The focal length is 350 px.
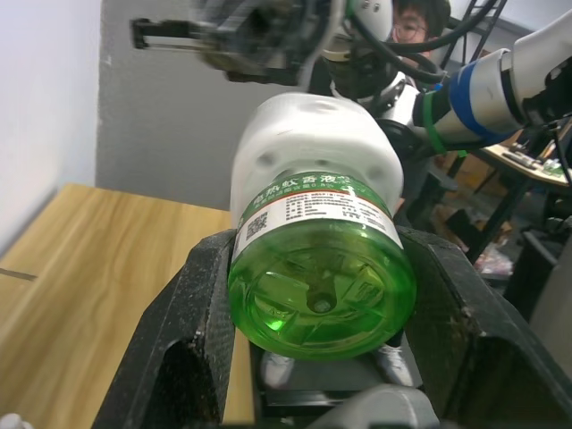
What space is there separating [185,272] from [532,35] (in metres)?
0.304

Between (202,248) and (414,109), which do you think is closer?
(202,248)

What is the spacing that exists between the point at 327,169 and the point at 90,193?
563 millimetres

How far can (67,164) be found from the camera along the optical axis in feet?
1.934

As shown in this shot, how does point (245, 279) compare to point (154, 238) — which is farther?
point (154, 238)

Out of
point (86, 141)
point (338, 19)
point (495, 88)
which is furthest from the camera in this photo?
point (86, 141)

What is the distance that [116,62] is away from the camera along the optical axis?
26.03 inches

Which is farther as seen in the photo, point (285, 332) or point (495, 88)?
point (495, 88)

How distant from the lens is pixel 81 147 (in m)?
0.647

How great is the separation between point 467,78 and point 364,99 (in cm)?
8.6

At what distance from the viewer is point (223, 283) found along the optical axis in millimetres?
75

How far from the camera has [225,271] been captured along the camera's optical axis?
7.8 centimetres

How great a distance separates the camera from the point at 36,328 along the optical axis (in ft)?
1.135

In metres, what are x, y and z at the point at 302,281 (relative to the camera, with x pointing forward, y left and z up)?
(0.074, -0.004, -0.015)

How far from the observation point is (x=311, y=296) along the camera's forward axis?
0.250ft

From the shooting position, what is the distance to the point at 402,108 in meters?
0.329

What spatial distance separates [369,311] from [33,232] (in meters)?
0.509

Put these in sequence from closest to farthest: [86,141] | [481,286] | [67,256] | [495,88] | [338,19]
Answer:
[481,286], [338,19], [495,88], [67,256], [86,141]

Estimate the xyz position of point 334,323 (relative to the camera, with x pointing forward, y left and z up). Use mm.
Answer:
(79, -12, -25)

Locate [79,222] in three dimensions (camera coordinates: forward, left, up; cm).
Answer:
(49.4, 28.4, -1.6)

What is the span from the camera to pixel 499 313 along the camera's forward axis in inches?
2.37

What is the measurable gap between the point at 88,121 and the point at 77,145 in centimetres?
6.1

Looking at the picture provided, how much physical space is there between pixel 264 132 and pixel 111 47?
688 mm
